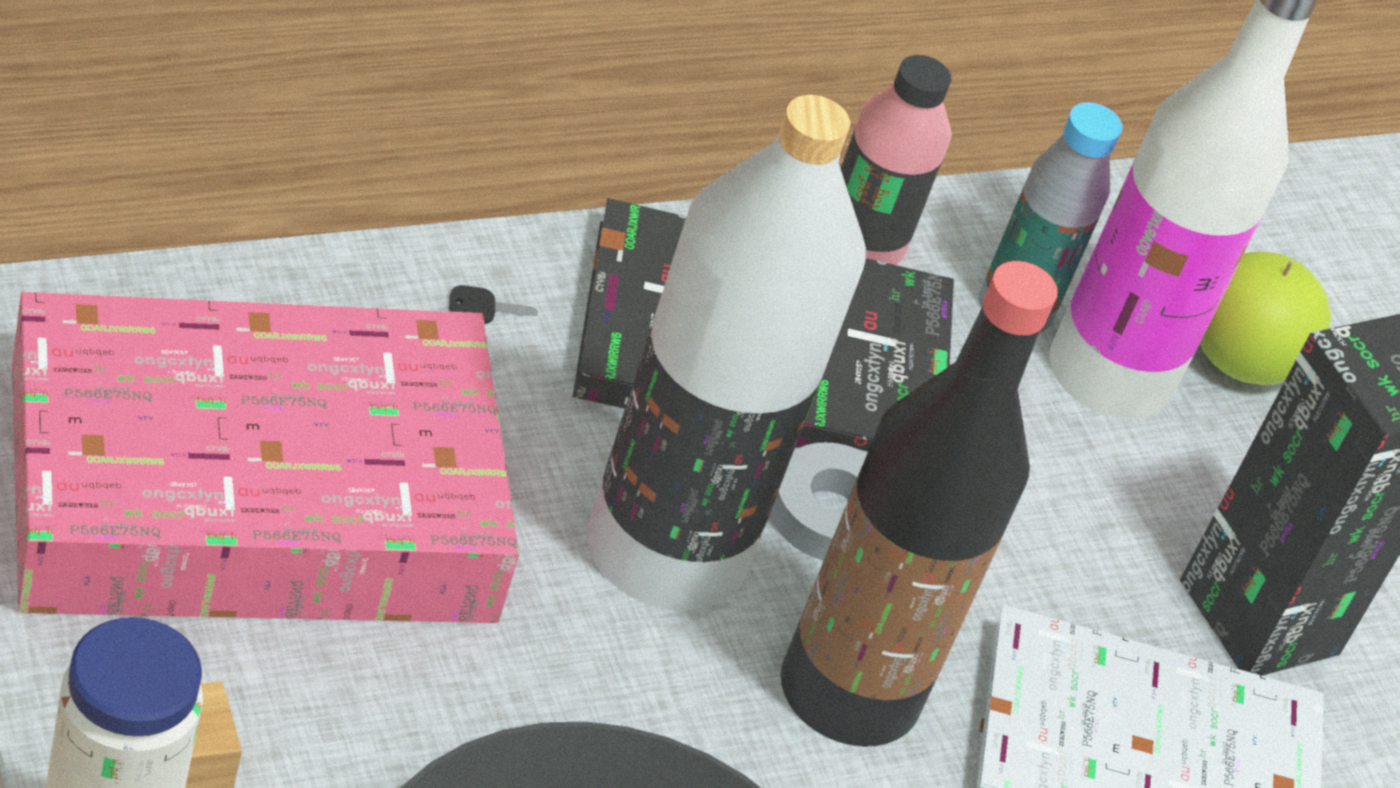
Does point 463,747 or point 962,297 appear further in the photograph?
point 962,297

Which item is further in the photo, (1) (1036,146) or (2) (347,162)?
(1) (1036,146)

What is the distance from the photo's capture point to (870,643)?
164.0cm

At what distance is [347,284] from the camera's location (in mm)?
1834

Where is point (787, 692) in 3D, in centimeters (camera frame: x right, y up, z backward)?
(4.5, -15.2, -170.5)

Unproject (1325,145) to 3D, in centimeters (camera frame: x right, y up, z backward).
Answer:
(39.6, 15.7, -211.4)

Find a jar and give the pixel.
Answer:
(127,708)

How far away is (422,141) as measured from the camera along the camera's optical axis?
2907 mm

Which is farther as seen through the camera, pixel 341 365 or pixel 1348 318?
pixel 1348 318

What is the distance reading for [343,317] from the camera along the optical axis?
1737mm

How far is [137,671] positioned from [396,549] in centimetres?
22.8

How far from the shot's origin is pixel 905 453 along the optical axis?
1566 mm

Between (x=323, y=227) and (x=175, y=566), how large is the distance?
1208mm

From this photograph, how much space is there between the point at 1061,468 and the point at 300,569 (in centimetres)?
46.0

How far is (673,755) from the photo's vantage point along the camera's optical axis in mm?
1615

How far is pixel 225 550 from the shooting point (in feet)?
5.314

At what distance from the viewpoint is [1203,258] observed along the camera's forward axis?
1.810 m

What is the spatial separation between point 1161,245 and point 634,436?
331mm
